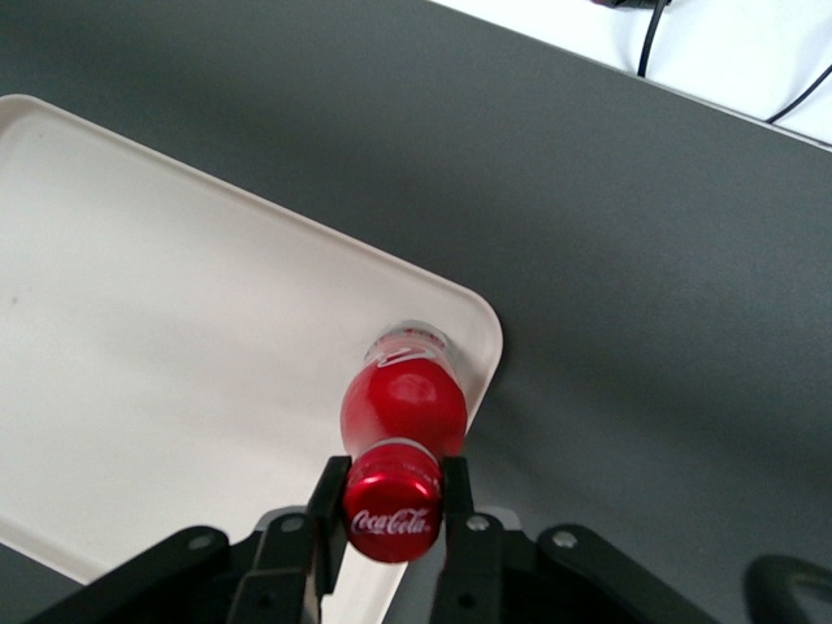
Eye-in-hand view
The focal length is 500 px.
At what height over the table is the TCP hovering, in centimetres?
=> 16.6
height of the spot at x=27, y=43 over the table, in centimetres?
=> 0.0
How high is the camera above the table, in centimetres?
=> 32.3
